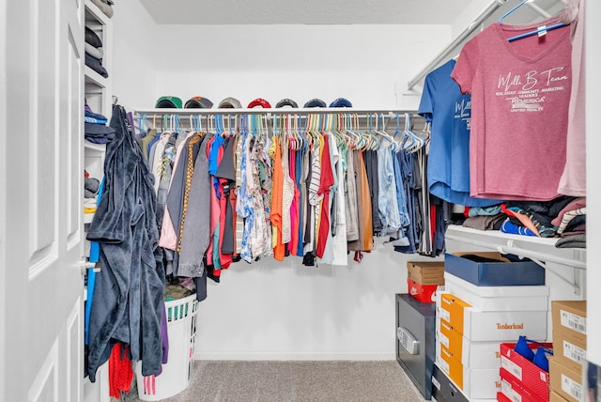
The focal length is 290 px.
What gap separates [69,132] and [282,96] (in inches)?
64.3

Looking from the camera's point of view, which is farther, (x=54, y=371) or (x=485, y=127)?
(x=485, y=127)

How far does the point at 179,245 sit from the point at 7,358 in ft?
4.00

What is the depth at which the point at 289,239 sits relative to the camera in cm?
158

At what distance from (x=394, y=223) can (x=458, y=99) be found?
668 mm

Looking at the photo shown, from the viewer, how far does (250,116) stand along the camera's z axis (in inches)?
72.6

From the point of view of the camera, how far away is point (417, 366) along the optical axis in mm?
1792

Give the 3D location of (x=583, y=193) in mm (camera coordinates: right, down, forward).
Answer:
(742, -18, 759)

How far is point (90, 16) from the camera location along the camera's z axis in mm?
1293

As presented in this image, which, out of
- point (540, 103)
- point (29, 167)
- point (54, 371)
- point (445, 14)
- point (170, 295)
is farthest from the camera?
point (445, 14)

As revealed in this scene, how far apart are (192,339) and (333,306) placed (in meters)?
1.00

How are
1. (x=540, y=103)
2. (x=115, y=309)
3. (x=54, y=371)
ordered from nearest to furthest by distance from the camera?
1. (x=54, y=371)
2. (x=540, y=103)
3. (x=115, y=309)

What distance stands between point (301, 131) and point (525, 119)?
1.20 meters

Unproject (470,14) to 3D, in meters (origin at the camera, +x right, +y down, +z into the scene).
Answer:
(1.14, -1.24, 1.93)

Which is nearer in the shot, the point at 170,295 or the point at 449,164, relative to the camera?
the point at 449,164

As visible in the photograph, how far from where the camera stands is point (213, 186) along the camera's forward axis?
62.2 inches

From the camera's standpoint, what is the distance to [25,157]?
42 cm

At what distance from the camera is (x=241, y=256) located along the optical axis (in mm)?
1566

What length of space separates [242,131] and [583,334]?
69.4 inches

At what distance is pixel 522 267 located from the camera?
1299mm

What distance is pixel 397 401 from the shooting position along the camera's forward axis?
1681 millimetres

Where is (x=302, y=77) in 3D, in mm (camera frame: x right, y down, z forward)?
(17, -918, 2152)

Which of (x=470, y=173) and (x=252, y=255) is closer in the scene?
(x=470, y=173)
